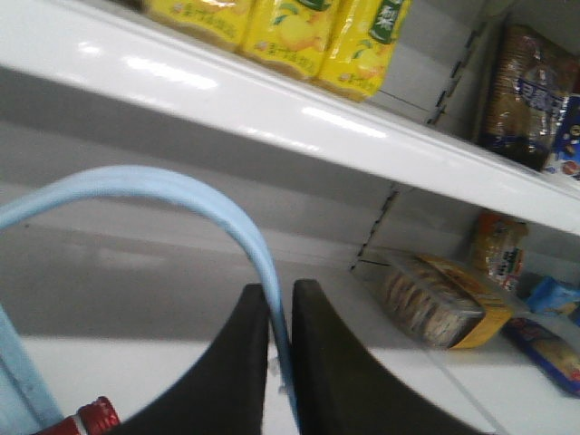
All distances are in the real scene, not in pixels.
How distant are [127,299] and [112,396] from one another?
138 mm

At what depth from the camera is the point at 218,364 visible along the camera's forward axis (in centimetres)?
7.7

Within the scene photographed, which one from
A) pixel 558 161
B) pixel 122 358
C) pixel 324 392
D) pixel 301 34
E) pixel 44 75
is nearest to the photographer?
pixel 324 392

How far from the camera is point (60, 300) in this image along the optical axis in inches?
18.20

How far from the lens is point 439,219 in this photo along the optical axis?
848 millimetres

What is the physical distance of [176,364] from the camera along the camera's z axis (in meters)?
0.446

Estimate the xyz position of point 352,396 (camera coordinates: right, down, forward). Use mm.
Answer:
(11, 29, 68)

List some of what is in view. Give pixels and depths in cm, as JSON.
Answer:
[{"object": "pale blue basket handle", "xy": [182, 194], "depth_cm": 10.8}]

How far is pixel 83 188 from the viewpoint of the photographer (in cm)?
10.6

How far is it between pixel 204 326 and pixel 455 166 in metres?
0.342

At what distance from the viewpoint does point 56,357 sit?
397mm

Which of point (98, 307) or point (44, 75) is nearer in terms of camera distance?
point (44, 75)

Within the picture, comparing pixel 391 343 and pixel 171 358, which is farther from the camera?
pixel 391 343

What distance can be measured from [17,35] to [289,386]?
0.158m

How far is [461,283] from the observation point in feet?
2.342

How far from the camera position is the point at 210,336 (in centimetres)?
50.6

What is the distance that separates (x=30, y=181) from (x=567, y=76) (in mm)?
771

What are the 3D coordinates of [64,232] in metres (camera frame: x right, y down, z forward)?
(-0.270, 0.039, 0.568)
